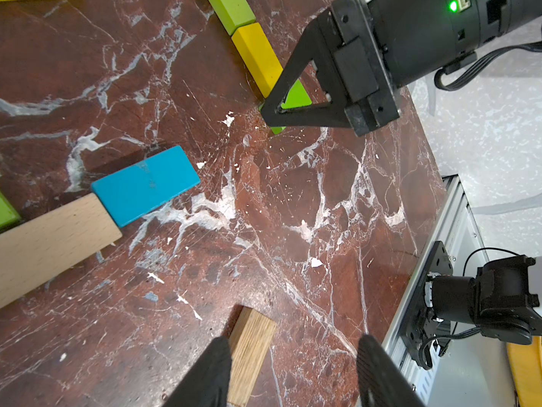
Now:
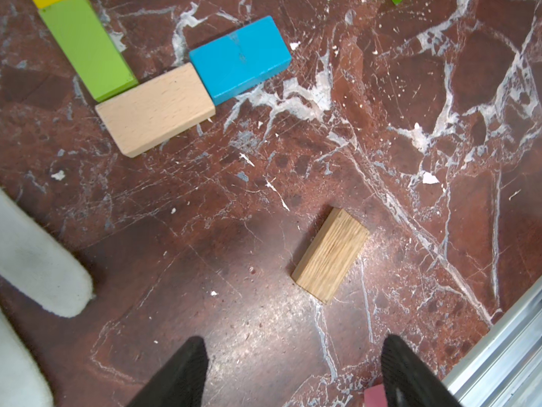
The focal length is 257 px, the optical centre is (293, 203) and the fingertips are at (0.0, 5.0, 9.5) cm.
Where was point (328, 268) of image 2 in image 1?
[244, 370]
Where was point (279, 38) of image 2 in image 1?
[187, 161]
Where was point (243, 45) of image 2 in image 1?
[153, 173]
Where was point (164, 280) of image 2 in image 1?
out of view
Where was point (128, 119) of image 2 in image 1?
[6, 265]
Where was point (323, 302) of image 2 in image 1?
[240, 406]
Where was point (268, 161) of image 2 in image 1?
[179, 275]
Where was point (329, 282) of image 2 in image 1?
[245, 383]
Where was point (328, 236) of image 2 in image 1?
[242, 338]
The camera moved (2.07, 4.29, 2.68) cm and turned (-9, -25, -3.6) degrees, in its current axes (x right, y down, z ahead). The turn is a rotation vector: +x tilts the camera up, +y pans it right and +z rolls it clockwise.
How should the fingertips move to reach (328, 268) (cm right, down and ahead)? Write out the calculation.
Same point in image 1: (244, 370)
Lens distortion: small, but non-square pixels can throw off triangulation
Depth: about 18.2 cm
Right of the camera: about 2.5 cm
Down from the camera: about 4.3 cm
From the fingertips = (right, down, depth) - fingertips = (2.5, 4.3, 18.2) - (0.0, 5.0, 9.5) = (2.5, -0.7, 8.7) cm
Between the fingers? no
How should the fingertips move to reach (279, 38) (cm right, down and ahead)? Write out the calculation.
Same point in image 1: (187, 161)
Lens distortion: small, but non-square pixels can throw off triangulation
Depth: about 17.1 cm
Right of the camera: about -0.9 cm
Down from the camera: about -10.3 cm
From the fingertips = (right, down, depth) - fingertips = (-0.9, -10.3, 17.1) - (0.0, 5.0, 9.5) = (-0.9, -15.3, 7.6) cm
Between the fingers? no
